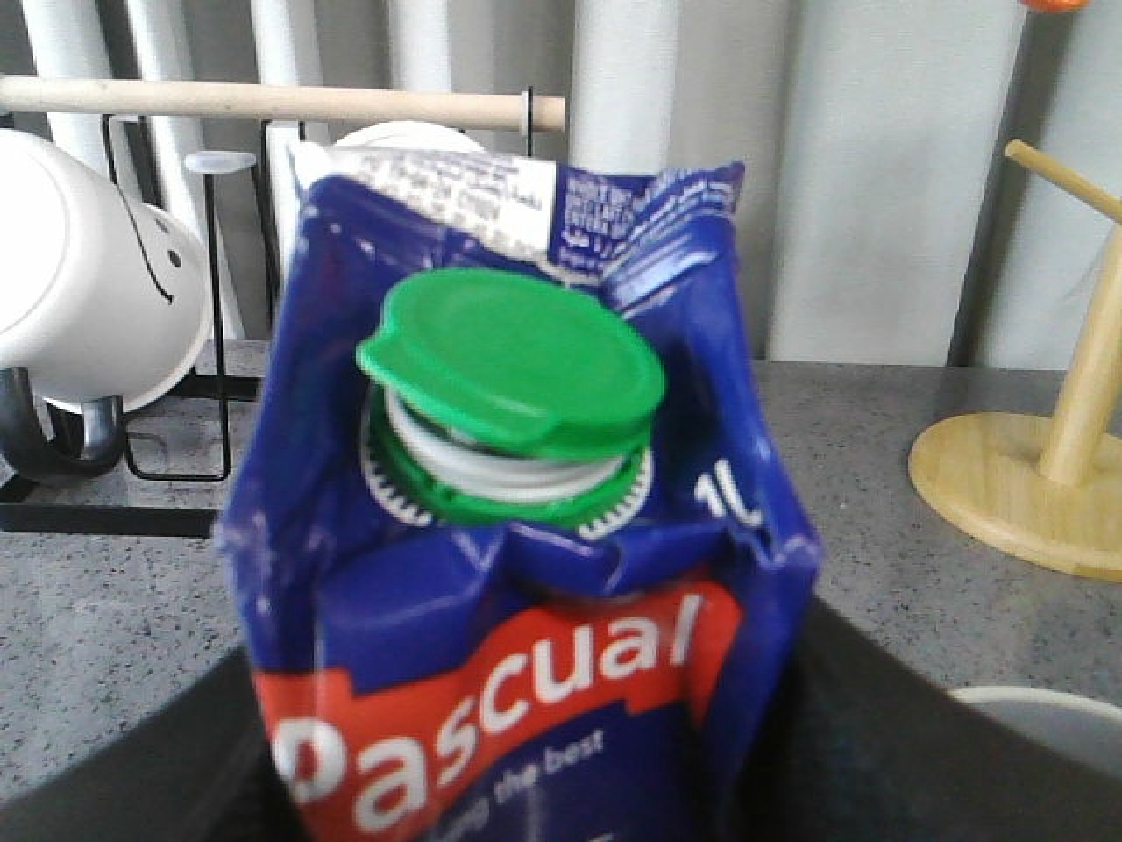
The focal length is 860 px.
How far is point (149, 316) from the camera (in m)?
0.325
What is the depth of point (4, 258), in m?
0.284
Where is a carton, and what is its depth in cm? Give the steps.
Position in the image: (528, 581)
Edge pixels: (232, 492), (793, 492)
Size in pixels = 793 − 232 = 561 px
Actual size ≈ 4.6 cm
Depth = focal length × actual size ÷ size in pixels = 860 × 4.6 ÷ 561 = 7.1 cm
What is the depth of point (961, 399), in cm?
50.1
